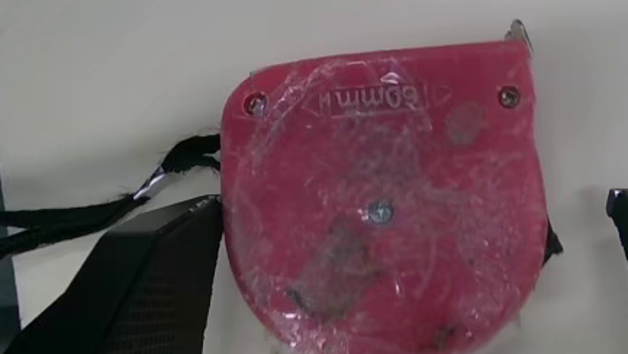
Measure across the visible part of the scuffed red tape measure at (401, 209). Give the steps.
Actual span ≈ 5.4 cm
Endpoints: (225, 227), (542, 195)
Span in the image = √((542 - 225)² + (227 - 195)²) = 319 px
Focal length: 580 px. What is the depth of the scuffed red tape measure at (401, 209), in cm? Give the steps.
Distance = focal length × actual span / span in the image = 580 × 5.4 / 319 = 9.8 cm
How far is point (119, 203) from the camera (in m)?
0.112
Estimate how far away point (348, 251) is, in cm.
9.3
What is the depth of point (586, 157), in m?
0.113
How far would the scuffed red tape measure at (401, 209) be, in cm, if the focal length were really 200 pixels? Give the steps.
Distance = focal length × actual span / span in the image = 200 × 5.4 / 319 = 3.4 cm
